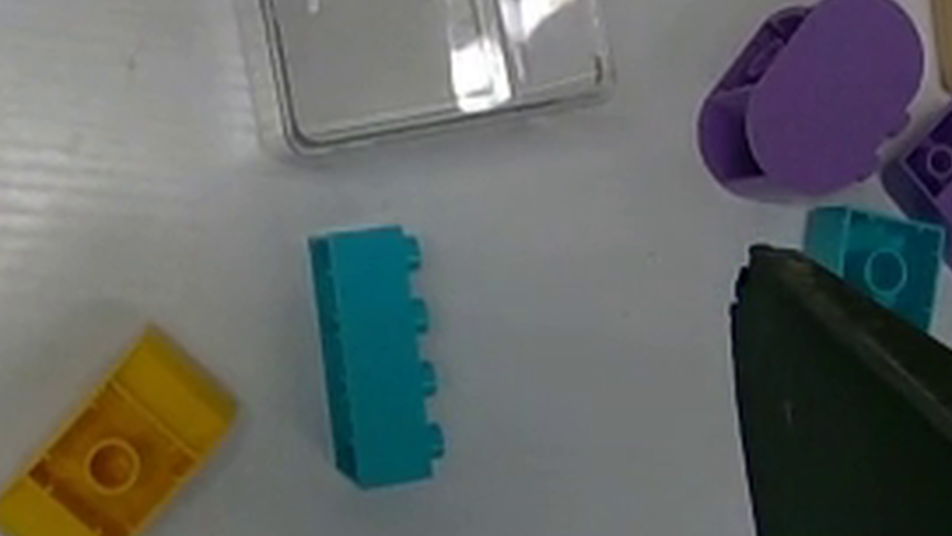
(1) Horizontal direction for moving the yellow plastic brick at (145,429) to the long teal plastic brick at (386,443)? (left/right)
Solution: right
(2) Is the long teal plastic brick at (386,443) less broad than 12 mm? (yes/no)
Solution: No.
